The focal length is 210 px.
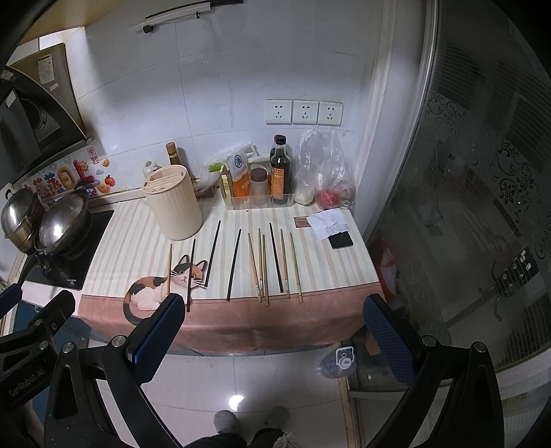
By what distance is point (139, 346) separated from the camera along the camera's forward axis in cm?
6.7

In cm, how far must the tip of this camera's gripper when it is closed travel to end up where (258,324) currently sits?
40.4

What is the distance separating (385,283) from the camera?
2.659ft

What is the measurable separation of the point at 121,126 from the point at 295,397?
150.2 centimetres

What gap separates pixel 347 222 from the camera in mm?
709

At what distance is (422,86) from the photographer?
369 millimetres

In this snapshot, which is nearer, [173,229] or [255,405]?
[173,229]

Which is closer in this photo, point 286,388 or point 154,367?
point 154,367

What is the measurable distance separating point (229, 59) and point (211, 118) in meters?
0.213

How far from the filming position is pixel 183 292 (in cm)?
52.4

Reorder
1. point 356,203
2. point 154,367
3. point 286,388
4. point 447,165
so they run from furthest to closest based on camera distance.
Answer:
1. point 286,388
2. point 356,203
3. point 447,165
4. point 154,367

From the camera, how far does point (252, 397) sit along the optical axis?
35.53 inches

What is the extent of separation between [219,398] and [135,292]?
0.838m

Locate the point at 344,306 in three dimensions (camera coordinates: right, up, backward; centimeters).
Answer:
(17.4, -19.0, -51.8)

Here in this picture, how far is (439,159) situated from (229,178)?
0.653 metres

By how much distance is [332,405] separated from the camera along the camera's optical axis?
2.847 feet

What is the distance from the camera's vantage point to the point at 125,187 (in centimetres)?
73.4

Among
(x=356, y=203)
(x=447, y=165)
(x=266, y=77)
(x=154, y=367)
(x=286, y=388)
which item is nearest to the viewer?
(x=154, y=367)

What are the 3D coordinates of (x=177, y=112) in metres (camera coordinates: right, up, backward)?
(-0.331, 0.402, -0.552)

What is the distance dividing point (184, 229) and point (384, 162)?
698 mm

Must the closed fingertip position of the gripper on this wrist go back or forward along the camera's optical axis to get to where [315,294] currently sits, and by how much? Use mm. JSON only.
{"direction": "forward", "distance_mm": 412}

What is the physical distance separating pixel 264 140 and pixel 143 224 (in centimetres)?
54.8

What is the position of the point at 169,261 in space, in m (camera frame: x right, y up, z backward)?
(-0.338, -0.082, -0.587)

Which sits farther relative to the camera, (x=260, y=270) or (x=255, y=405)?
(x=255, y=405)

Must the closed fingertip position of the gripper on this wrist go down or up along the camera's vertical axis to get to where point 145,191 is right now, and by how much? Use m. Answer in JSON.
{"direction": "up", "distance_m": 0.156}

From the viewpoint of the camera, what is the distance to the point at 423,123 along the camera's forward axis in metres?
0.441

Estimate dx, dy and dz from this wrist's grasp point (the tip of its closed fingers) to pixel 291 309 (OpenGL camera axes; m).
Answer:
(0.031, -0.155, -0.383)
